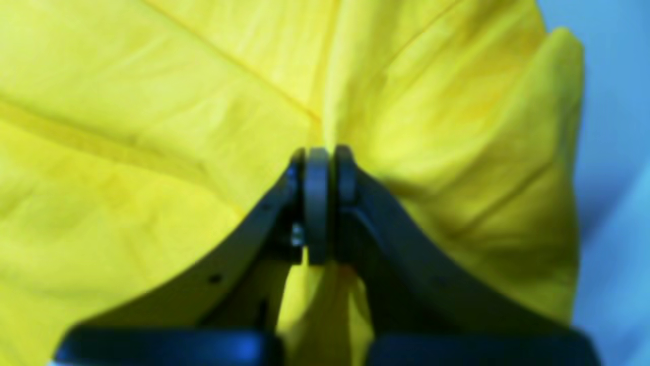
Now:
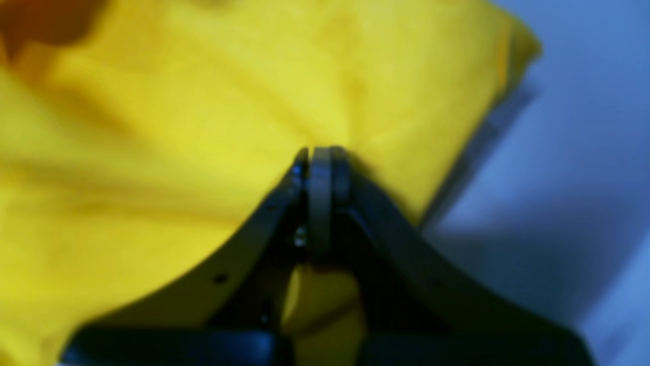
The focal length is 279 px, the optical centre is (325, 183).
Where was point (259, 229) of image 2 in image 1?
on the gripper
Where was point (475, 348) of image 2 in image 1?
on the gripper
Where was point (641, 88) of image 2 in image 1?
out of view
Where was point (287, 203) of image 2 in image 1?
on the gripper
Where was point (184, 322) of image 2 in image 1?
on the gripper
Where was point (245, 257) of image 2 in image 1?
on the gripper
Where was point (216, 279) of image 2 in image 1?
on the gripper
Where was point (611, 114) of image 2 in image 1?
out of view
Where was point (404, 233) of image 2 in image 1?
on the gripper
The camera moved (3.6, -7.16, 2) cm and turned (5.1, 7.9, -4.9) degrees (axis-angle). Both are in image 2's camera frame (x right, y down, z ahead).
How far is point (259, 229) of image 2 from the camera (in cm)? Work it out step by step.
In image 1: it moves with the camera, so can't triangulate
Depth by eye: about 7.5 cm
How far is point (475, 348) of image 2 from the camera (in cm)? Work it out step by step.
In image 1: it moves with the camera, so can't triangulate
Depth by eye: about 3.8 cm
